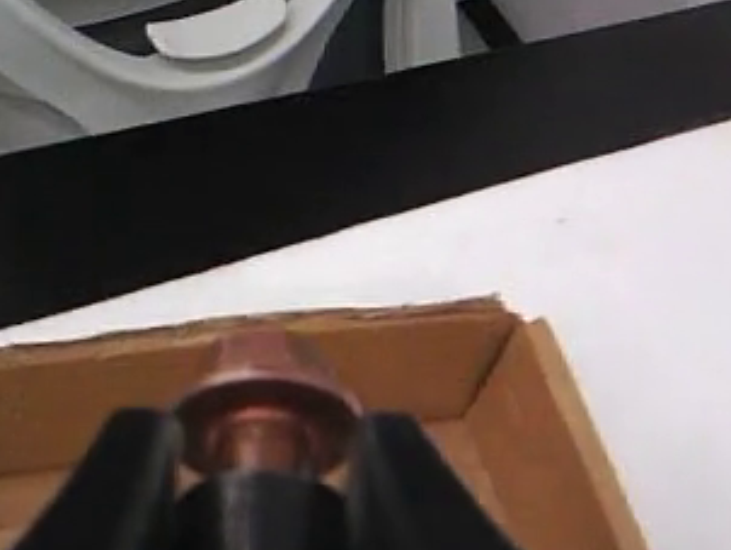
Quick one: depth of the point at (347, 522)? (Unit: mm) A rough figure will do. about 111 millimeters
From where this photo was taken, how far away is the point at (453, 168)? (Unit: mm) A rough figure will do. about 343 millimeters
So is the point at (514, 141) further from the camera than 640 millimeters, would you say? no
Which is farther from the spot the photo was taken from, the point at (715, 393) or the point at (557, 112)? the point at (557, 112)
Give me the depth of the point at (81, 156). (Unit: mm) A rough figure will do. about 326 millimeters
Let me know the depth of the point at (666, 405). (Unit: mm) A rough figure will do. about 304 millimeters
